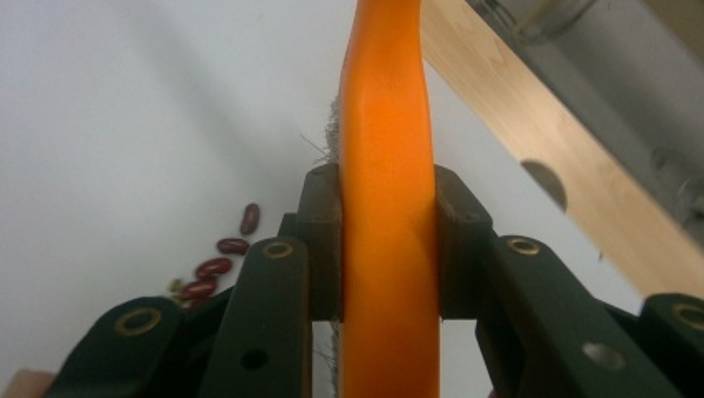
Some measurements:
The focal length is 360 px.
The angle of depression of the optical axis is 64 degrees.
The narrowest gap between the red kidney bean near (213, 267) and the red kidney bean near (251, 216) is 1.3 centimetres.
